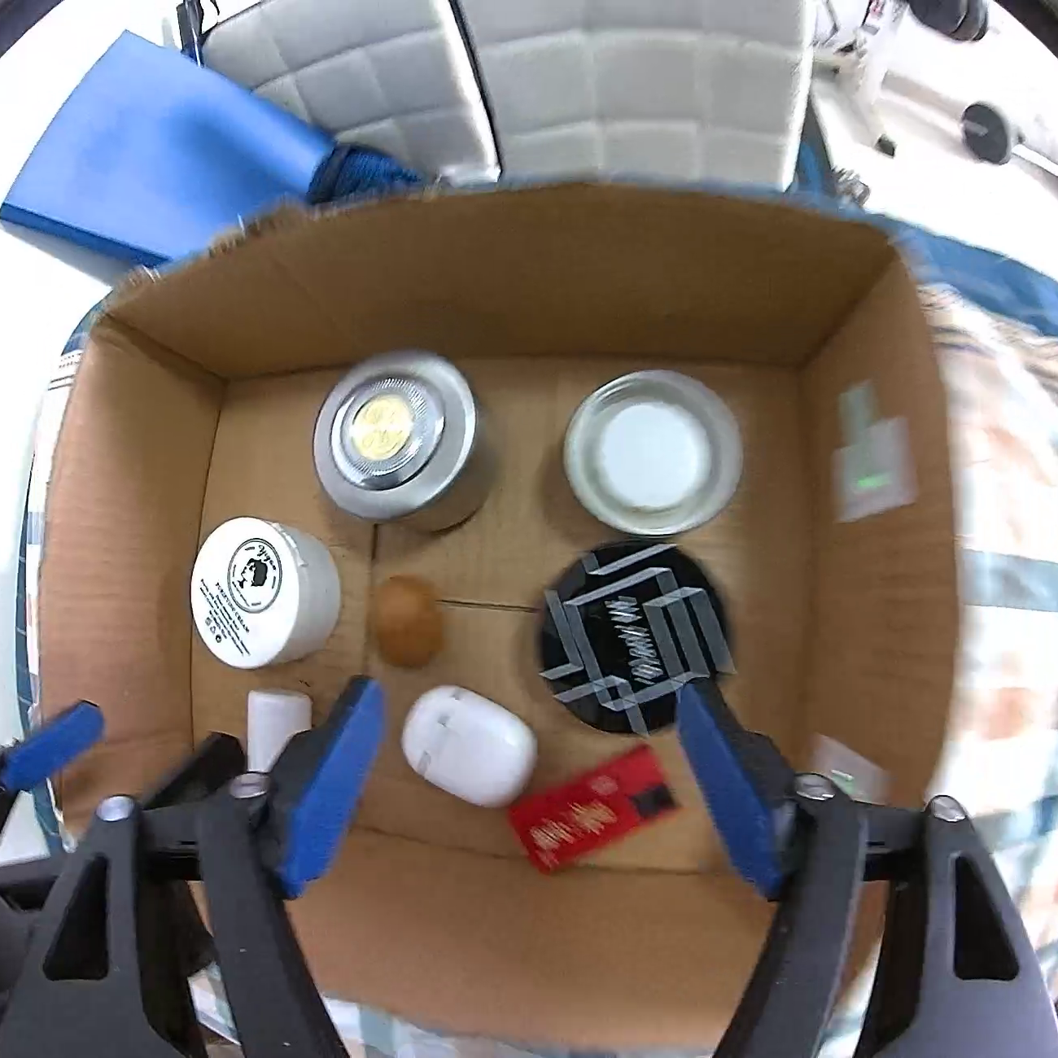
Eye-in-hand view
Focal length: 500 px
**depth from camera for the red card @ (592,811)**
Roughly 18.5 cm.

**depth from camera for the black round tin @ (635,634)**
Roughly 17.1 cm.

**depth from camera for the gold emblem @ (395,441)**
Roughly 16.9 cm.

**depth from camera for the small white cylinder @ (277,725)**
Roughly 19.4 cm.

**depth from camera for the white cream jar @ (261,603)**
Roughly 18.4 cm.

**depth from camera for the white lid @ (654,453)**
Roughly 17.9 cm.

